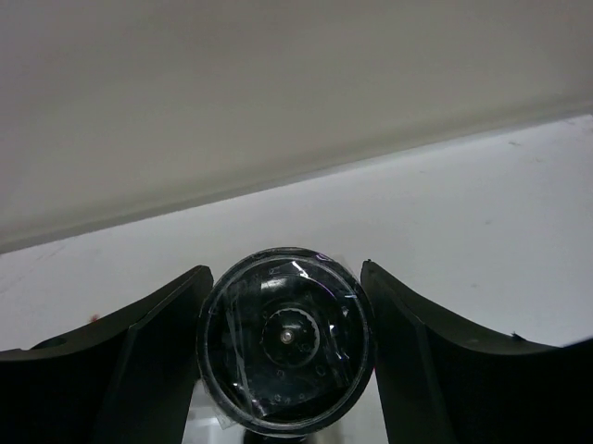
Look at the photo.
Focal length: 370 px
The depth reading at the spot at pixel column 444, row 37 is 421 millimetres.
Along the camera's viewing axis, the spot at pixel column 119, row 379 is 74 millimetres out.
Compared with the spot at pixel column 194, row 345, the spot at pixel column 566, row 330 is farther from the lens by 249 millimetres.
